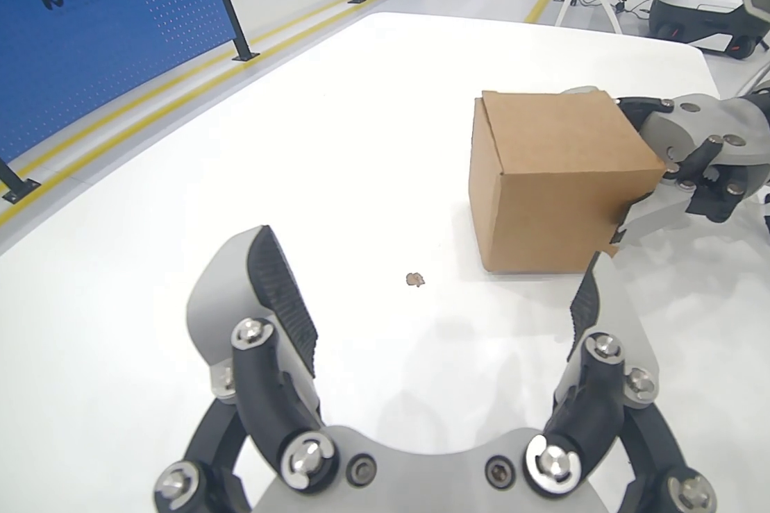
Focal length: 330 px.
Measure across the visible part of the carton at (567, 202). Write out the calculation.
Real span ≈ 11.1 cm
Opposite edges: (567, 91), (567, 273)
Apparent span = 273 - 91 = 182 px
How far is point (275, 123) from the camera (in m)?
0.380
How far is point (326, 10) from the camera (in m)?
2.819
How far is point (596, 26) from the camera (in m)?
2.402
